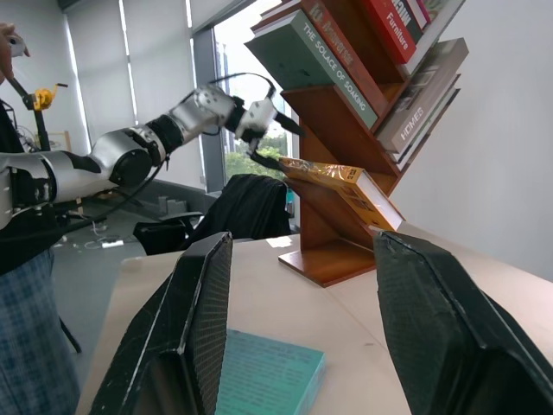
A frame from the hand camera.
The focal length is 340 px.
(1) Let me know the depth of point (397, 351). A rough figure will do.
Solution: Around 8cm.
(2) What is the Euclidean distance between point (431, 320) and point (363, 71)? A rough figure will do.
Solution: The distance is about 57cm.
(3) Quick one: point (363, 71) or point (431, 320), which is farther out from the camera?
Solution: Point (363, 71) is the farther one.
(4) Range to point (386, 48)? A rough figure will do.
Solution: 58cm from the camera.
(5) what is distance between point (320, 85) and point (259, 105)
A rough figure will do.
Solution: Just about 11cm.
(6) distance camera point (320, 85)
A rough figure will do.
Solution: Around 57cm.
